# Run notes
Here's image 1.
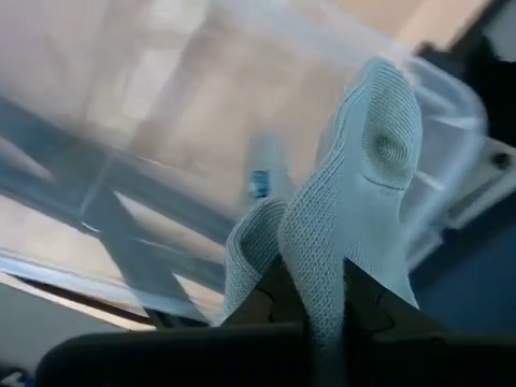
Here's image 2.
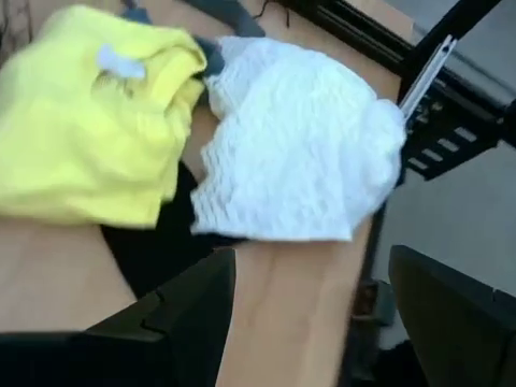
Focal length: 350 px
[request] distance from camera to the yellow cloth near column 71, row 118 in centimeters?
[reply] Close to 31.5 centimeters.
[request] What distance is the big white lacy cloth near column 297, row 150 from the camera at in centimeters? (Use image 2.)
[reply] That's 39.6 centimeters.
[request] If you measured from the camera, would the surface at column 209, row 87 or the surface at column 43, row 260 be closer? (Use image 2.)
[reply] The surface at column 43, row 260, by the look of it.
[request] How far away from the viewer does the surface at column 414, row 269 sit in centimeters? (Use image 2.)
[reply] I'd estimate 8.7 centimeters.
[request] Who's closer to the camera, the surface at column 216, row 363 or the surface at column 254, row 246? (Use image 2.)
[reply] That would be the surface at column 216, row 363.
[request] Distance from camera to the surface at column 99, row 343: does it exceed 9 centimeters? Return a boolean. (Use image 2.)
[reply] False
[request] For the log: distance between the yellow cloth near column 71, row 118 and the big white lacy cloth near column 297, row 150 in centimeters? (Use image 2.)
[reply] Somewhere around 22.5 centimeters.
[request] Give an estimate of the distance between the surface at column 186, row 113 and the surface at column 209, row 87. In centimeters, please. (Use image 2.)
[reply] It comes to 4.5 centimeters.
